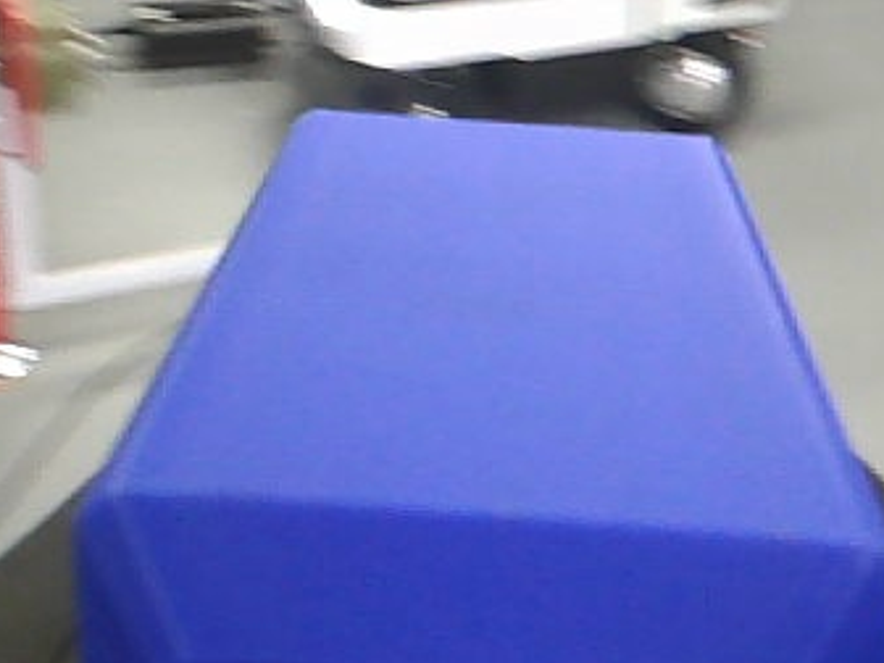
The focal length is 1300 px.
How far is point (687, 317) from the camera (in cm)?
9.8
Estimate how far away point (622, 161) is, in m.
0.12
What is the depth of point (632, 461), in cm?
8.2
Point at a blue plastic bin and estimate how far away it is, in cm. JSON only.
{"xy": [493, 369], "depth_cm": 9.0}
